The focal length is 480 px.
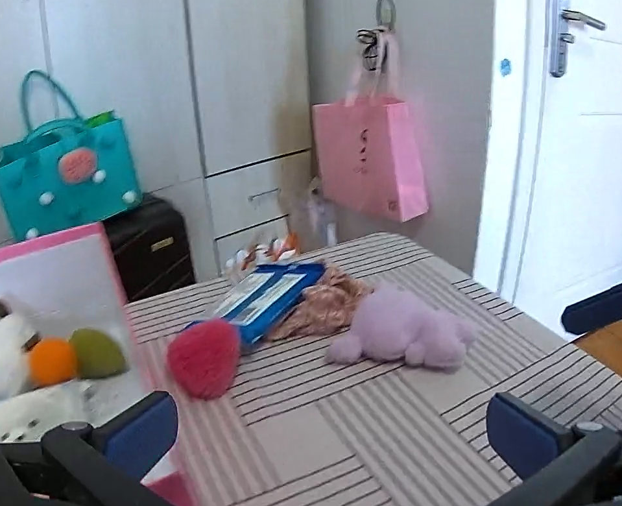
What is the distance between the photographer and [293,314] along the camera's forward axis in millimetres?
426

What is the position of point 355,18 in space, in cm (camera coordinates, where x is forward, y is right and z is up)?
(111.4, 10.7, 59.1)

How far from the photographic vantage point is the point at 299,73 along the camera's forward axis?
4.343 feet

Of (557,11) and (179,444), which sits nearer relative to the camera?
(179,444)

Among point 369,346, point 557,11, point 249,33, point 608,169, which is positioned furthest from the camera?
point 249,33

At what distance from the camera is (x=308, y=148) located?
1441mm

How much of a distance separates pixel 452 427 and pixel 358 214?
1.02 meters

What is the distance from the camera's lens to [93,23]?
951mm

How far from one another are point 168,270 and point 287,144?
1.796 feet

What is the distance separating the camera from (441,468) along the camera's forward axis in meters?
0.29

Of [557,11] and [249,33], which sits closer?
[557,11]

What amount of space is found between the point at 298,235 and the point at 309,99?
1.348 feet

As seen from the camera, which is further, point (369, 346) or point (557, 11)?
point (557, 11)

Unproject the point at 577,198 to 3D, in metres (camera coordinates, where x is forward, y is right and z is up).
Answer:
(1.057, 0.651, 0.144)

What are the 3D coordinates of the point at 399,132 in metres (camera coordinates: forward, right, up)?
(0.992, 0.186, 0.257)

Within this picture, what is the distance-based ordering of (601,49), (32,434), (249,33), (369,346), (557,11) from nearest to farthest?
(32,434), (369,346), (557,11), (601,49), (249,33)

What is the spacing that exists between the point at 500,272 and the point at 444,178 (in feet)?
0.82

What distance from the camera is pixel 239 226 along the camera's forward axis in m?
1.41

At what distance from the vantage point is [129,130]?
110.9 cm

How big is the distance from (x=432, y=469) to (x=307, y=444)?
0.09 metres

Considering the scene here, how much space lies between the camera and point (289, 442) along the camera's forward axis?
315 mm

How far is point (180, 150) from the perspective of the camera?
121.2 cm

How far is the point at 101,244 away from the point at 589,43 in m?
1.03
